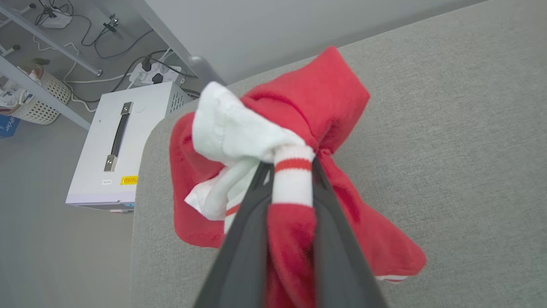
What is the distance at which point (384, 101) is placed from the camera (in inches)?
10.07

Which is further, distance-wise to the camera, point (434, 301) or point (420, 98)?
point (420, 98)

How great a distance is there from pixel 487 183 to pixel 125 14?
5.124 feet

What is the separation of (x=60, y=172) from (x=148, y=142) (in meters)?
0.826

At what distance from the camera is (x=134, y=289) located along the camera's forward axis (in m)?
0.288

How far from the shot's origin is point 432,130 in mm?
230

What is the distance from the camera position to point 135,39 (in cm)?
107.6

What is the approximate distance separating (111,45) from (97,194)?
884 millimetres

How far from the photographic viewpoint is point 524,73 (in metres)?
0.223

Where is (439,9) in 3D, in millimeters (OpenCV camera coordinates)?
(359, -312, 472)

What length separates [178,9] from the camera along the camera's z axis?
1.418 ft

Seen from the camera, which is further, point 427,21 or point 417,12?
point 417,12

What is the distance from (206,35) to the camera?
0.497 m

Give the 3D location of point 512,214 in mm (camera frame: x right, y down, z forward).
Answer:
(201, 51, 190)

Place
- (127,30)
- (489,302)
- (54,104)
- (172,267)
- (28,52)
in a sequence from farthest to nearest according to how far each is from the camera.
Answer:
(28,52) → (127,30) → (54,104) → (172,267) → (489,302)

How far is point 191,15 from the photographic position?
448mm

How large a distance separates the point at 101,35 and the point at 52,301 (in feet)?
3.797

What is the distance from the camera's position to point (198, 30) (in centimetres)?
48.4

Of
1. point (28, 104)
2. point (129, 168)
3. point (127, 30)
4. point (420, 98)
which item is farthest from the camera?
point (127, 30)

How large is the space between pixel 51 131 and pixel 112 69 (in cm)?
37.1

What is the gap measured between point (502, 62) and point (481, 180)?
0.458 feet

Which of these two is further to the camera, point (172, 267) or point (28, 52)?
point (28, 52)

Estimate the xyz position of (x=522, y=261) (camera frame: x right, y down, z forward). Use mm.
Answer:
(198, 87, 179)
